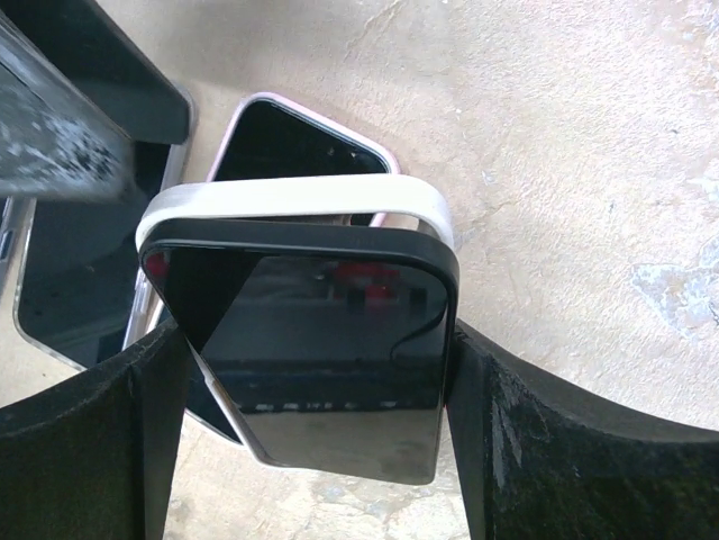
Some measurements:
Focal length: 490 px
### please estimate depth for the spot at pixel <713, 165>
7.0 inches

### Depth estimate for the spot at pixel <653, 230>, please.
7.3 inches

### closer to camera: the spot at pixel <93, 478> or the spot at pixel <644, 244>?
the spot at pixel <93, 478>

### Give the depth of the spot at pixel <78, 57> relative to the camera.
5.6 inches

### How far back from the lens is the spot at pixel <39, 453>?
2.4 inches

### Find out if the spot at pixel <533, 143> is farther than 10 inches from the camera
no

